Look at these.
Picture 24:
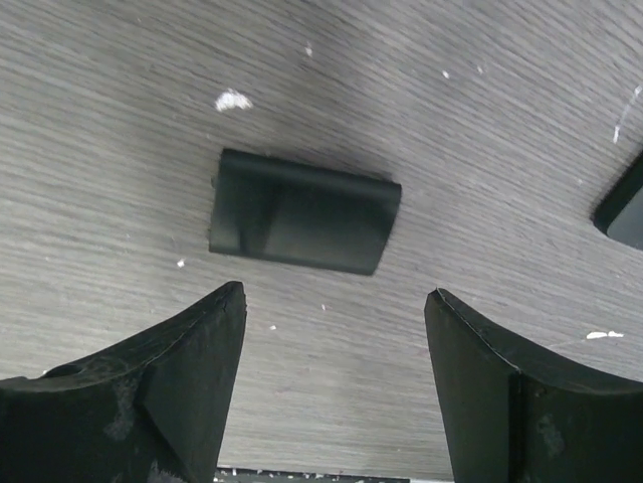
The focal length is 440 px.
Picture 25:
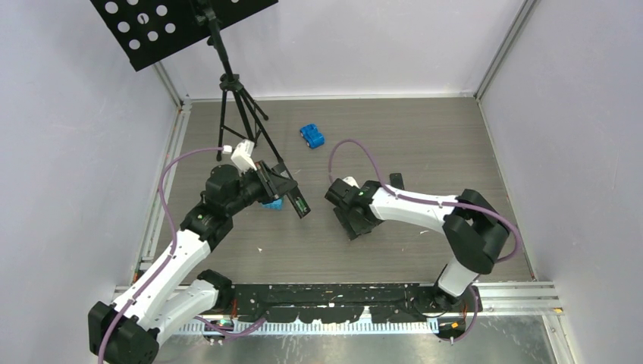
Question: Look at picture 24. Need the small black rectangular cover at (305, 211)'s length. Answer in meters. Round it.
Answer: 0.06 meters

